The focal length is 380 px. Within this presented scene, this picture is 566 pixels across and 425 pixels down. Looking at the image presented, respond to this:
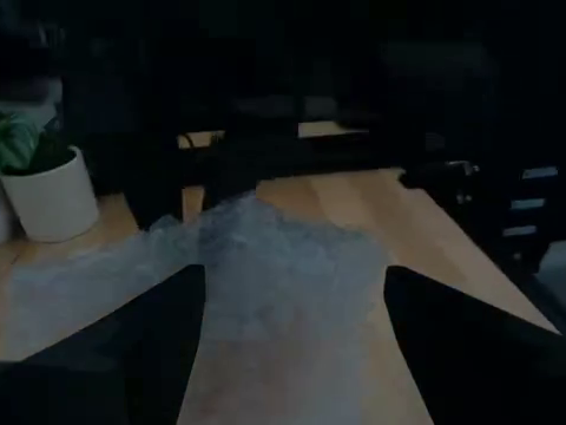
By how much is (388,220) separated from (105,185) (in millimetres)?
308

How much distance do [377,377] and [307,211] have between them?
0.194 m

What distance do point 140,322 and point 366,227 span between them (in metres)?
0.323

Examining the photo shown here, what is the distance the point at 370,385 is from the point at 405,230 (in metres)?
0.174

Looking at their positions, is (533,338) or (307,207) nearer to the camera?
(533,338)

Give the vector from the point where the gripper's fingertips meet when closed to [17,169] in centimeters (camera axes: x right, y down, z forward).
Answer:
(-23.5, -5.8, 20.7)

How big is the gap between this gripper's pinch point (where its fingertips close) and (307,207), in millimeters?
300

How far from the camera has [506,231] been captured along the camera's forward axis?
53.2 cm

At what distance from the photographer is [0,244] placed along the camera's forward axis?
357mm

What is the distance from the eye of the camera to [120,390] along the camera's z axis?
0.055 metres

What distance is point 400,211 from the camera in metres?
0.396

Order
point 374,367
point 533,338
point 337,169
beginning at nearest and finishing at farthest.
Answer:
point 533,338 < point 374,367 < point 337,169

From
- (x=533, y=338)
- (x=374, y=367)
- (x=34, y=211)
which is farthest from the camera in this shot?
(x=34, y=211)

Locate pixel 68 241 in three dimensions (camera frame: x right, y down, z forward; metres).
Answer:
(-0.209, 0.028, 0.359)

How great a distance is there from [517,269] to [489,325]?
290 mm

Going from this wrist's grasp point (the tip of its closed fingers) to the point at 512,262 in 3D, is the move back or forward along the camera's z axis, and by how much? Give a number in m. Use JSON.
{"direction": "forward", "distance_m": 0.216}

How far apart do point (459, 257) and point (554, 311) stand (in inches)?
2.96

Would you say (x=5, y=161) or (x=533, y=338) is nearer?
(x=533, y=338)

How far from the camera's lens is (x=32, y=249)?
1.148ft

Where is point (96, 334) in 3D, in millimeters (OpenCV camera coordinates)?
(-32, 21, 63)

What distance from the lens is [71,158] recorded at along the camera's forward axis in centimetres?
35.0

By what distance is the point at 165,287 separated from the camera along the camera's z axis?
8.6 cm

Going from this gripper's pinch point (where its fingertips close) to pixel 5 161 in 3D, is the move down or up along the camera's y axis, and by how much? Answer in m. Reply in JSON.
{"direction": "up", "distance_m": 0.064}

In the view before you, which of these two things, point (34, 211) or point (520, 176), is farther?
point (520, 176)

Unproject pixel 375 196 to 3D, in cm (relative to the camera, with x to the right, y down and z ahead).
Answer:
(10.0, -1.7, 42.5)

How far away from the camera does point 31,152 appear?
0.319 meters

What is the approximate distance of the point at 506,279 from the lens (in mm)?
309
